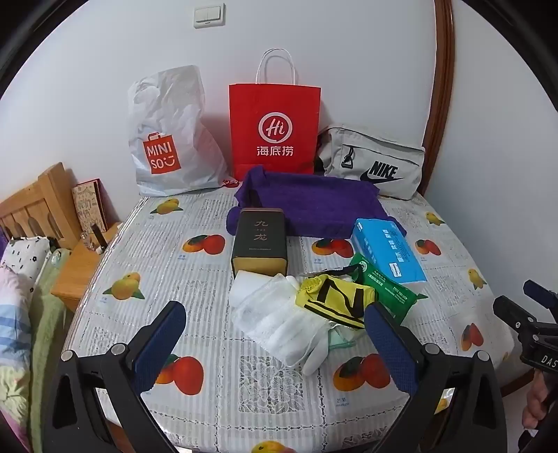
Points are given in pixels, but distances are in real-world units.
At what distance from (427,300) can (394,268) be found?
4.53 inches

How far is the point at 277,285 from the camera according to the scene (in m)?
0.278

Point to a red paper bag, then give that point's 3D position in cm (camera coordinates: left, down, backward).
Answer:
(276, 129), at (-0.2, -28.6, -49.0)

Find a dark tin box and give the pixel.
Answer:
(260, 240)

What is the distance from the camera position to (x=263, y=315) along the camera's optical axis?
0.867 ft

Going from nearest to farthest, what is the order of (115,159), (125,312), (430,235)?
(125,312) < (430,235) < (115,159)

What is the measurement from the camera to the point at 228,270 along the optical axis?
0.350 metres

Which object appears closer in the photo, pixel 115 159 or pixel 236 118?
pixel 236 118

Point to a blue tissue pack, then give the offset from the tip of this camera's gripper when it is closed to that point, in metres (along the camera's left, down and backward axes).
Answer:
[387, 251], offset (-0.183, -0.020, -0.186)

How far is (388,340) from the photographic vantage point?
79 mm

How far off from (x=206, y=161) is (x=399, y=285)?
0.477 m

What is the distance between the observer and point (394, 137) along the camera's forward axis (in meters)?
0.538

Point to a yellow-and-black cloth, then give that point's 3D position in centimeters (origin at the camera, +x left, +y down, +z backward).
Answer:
[337, 296], at (-8.1, 7.2, -26.9)

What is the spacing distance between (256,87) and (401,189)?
0.498 meters

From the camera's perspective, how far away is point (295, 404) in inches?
7.87

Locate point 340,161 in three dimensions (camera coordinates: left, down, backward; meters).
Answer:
(-0.181, -0.224, -0.547)

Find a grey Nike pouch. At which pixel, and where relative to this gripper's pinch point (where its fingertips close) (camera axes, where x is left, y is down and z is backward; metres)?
[377, 164], offset (-0.284, -0.252, -0.391)

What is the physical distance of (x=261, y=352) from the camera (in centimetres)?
25.2

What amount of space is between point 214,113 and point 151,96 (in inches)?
9.86

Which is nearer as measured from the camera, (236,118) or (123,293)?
(123,293)

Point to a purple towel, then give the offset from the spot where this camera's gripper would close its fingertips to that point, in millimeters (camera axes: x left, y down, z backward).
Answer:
[314,204], offset (-94, -126, -374)

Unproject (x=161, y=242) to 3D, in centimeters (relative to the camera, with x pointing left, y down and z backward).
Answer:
(23.0, 0.0, -39.2)

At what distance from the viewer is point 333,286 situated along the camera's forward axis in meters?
0.285
